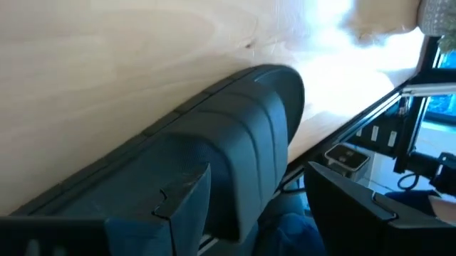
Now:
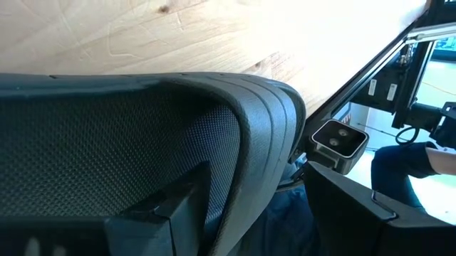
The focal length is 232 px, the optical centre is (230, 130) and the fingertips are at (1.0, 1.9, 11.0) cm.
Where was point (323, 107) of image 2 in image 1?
[333, 136]
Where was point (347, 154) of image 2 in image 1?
[352, 167]
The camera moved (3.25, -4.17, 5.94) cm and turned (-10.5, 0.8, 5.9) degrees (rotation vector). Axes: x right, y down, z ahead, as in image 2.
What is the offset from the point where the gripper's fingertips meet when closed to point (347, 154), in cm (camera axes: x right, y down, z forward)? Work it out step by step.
Match in image 1: (352, 167)
Lens distortion: small
Without the rotation = (352, 167) rotated by (10.5, -0.8, -5.9) degrees = (348, 112)
Parallax in y = 112 - 154 = -42 px
Pixels from centre = 112 - 130 = -18 px
Depth = (focal length * move down - pixels from centre * move ahead) / parallax = (232 * (-4.17) - (-18) * 5.94) / (-42) = (-967.44 - (-106.92)) / (-42) = -860.52 / (-42) = 20.5 cm
Right of the camera = (x - centre x) * depth / focal length = (347 - 230) * 20.5 / 232 = 10.3 cm
Down from the camera = (y - centre y) * depth / focal length = (154 - 130) * 20.5 / 232 = 2.1 cm
Offset = (right, down, depth) - fingertips = (10.3, 2.1, 20.5) - (1.0, 1.9, 11.0) = (9.3, 0.2, 9.5) cm
Would the fingertips close on that exact spot? no
